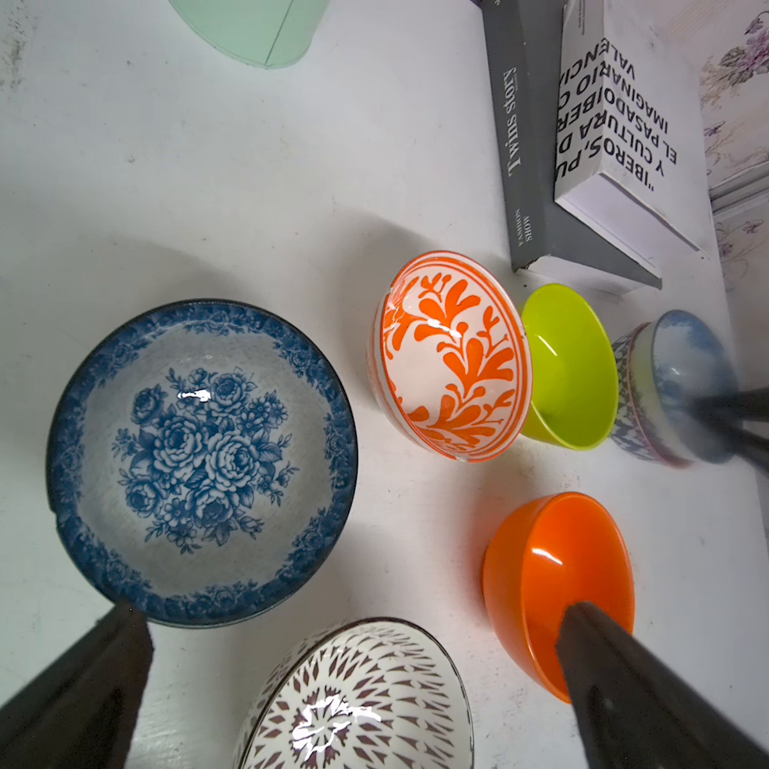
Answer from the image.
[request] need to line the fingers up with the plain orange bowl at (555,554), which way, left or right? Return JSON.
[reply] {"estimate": "right"}
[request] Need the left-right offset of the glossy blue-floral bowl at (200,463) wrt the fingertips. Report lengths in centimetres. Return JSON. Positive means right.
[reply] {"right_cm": -7.7}
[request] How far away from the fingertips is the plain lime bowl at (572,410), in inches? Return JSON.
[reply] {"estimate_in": 11.8}
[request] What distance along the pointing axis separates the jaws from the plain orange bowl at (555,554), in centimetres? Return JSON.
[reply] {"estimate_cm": 15.9}
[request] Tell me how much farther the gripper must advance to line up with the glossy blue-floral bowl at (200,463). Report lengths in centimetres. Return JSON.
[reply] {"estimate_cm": 10.9}
